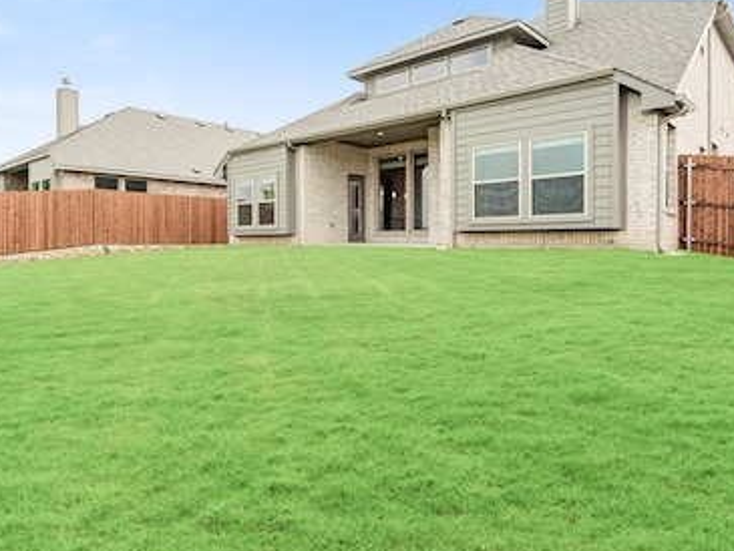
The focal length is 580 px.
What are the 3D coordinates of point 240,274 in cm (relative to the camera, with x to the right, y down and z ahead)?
(-211, -3, 951)

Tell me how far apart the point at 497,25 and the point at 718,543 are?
15780 millimetres

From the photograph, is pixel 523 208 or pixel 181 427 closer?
pixel 181 427

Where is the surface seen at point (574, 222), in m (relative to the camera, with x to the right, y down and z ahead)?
(4.26, -1.13, 12.12)

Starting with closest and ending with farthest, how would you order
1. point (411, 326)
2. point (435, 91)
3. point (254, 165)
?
point (411, 326) < point (435, 91) < point (254, 165)

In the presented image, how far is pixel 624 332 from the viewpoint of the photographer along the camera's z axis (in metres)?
5.02

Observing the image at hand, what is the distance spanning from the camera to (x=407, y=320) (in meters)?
5.60

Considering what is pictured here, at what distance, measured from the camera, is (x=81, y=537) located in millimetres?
2325

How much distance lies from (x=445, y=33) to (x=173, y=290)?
14046 millimetres

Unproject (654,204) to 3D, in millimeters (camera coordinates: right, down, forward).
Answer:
(5515, -1404, 11328)

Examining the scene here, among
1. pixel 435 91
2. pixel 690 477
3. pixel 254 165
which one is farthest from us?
pixel 254 165

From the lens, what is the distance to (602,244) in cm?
1196

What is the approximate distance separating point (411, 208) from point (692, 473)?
1506cm

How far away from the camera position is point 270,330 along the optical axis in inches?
214

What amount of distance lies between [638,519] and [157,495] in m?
2.03

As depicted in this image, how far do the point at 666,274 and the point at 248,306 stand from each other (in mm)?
5700

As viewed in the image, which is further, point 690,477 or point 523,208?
point 523,208

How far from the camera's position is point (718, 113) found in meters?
16.0

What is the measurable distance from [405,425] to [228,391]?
4.17ft

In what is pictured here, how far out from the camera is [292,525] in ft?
7.93

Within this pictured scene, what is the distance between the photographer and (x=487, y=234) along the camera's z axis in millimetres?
13710

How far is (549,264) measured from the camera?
928cm
